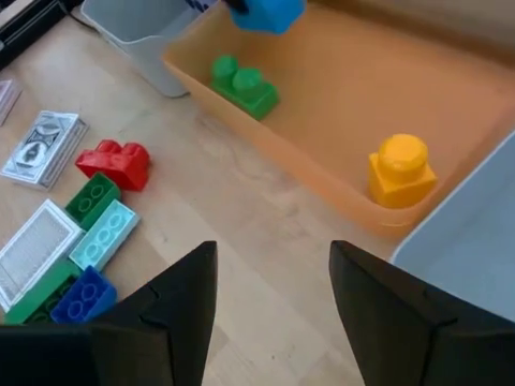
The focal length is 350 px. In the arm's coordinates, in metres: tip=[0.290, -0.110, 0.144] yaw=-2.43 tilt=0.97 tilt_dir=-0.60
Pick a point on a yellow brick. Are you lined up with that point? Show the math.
Yellow brick: pixel (399, 171)
Spot straight below the gripper: (333, 333)
Gap right in the picture ≈ 0.055 m
Gap up in the picture ≈ 0.076 m
Picture right, in the arm's axes = (cos(yaw), sin(yaw)) = (cos(-2.43), sin(-2.43)) = (-0.757, -0.653)
Picture up, in the arm's axes = (-sin(yaw), cos(yaw)) = (0.653, -0.757)
Move = gap right × picture right + gap up × picture up = 0.055 × (-0.757, -0.653) + 0.076 × (0.653, -0.757) = (0.008, -0.093) m
Goal = tip + move = (0.290, -0.110) + (0.008, -0.093) = (0.298, -0.203) m
Distance to move = √(0.008² + (-0.093)²) = 0.093 m
Lined up (within 0.02 m)? 0.093 ≥ 0.02, so no
